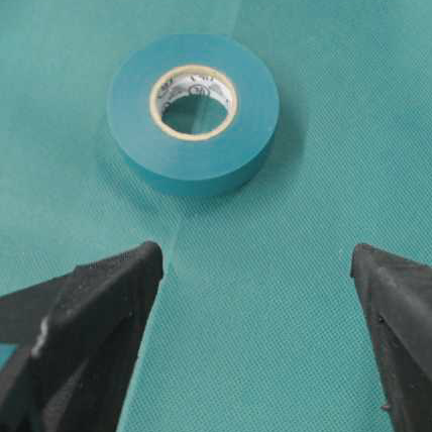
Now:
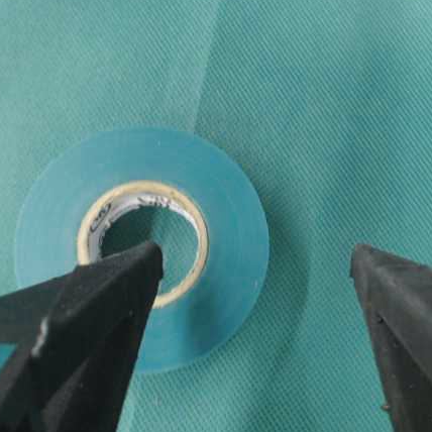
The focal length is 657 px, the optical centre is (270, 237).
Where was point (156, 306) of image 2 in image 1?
[202, 141]
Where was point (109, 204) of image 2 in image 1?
[171, 79]
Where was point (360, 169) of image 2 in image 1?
[345, 76]
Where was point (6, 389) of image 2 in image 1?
on the gripper
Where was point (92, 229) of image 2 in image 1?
[159, 96]
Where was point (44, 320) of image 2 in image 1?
on the gripper
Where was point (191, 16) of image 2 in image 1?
out of view
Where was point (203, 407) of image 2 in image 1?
[230, 224]
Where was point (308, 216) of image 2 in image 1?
[308, 105]
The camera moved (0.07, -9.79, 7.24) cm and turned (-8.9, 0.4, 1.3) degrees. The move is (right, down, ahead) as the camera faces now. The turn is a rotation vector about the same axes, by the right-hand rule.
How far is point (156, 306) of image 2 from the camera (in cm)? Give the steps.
In image 1: (202, 141)
Lens distortion: small
With the camera's turn undone = (202, 141) rotated by (8.9, -0.4, -1.3) degrees = (191, 35)
Parallax in y = 35 - 306 = -271 px
Pixels from centre = 35 - 237 = -202 px
Depth = (focal length * move down - pixels from centre * move ahead) / parallax = (657 * (-9.79) - (-202) * 7.24) / (-271) = (-6432.03 - (-1462.48)) / (-271) = -4969.55 / (-271) = 18.3 cm
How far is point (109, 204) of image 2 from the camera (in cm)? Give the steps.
In image 1: (171, 79)
Lens distortion: small
With the camera's turn undone = (171, 79) rotated by (8.9, -0.4, -1.3) degrees = (156, -32)
Parallax in y = -32 - 204 = -236 px
Pixels from centre = -32 - 237 = -269 px
Depth = (focal length * move down - pixels from centre * move ahead) / parallax = (657 * (-9.79) - (-269) * 7.24) / (-236) = (-6432.03 - (-1947.56)) / (-236) = -4484.47 / (-236) = 19.0 cm
